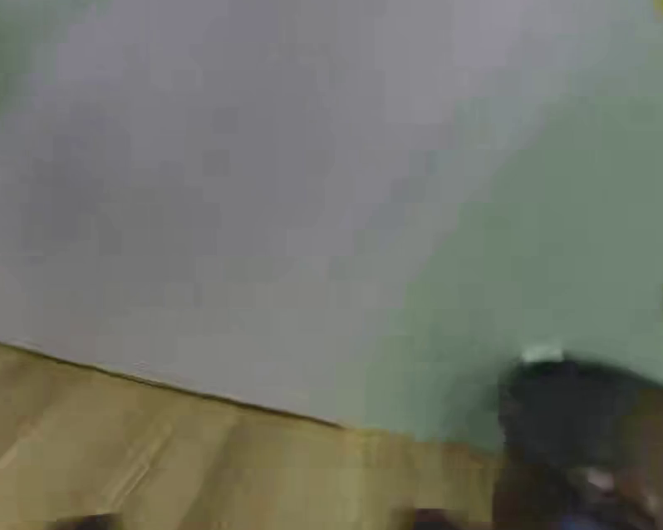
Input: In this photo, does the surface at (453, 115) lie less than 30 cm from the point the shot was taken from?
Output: Nope.
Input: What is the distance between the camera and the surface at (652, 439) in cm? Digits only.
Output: 51.3
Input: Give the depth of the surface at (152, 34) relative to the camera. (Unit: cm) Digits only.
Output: 54.4
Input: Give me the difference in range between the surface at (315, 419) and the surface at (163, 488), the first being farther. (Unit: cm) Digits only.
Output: 18.4
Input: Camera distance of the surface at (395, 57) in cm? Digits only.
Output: 54.5
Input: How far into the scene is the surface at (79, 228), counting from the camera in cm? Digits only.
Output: 57.4
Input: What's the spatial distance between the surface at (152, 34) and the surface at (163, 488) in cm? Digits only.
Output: 54.9
